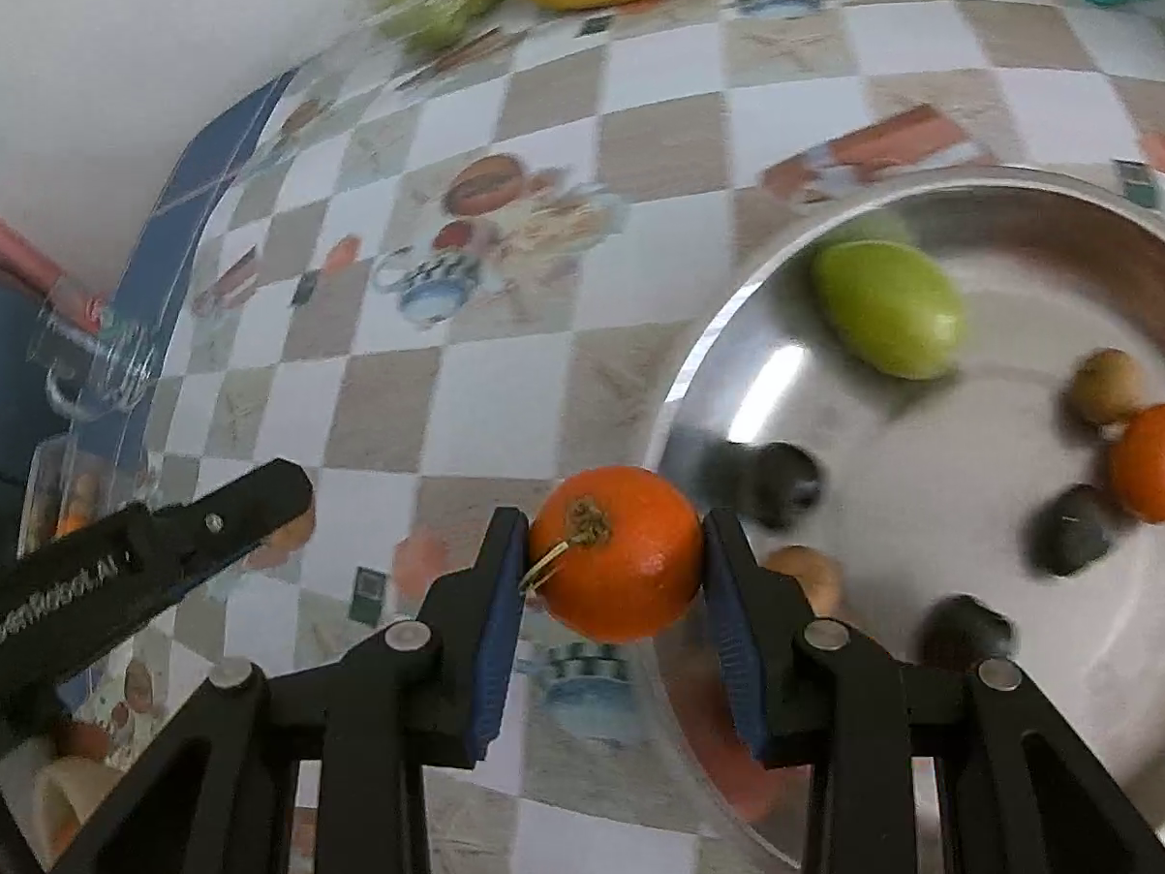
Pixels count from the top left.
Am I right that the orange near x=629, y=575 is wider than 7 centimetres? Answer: No.
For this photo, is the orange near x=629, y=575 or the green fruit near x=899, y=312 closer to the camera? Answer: I'd say the orange.
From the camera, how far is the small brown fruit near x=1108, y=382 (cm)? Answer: Roughly 13.4 centimetres from the viewpoint.
